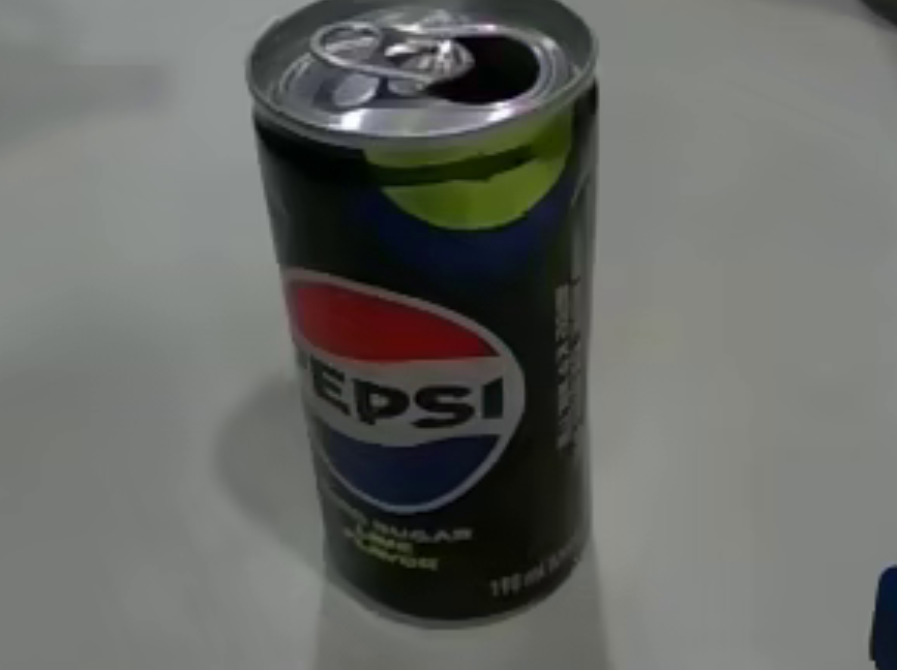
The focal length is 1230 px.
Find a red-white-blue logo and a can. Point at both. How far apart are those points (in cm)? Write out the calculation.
Red-white-blue logo: pixel (398, 404), depth ≈ 18.7 cm
Can: pixel (429, 196), depth ≈ 16.5 cm
Difference in the image plane ≈ 3.1 cm
Depth difference = 18.7 - 16.5 = 2.2 cm
Total distance = √(difference in the image plane² + depth difference²) = √(3.1² + 2.2²) = 3.8 cm
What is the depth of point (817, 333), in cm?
28.1
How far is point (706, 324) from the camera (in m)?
0.29
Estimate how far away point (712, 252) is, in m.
0.31
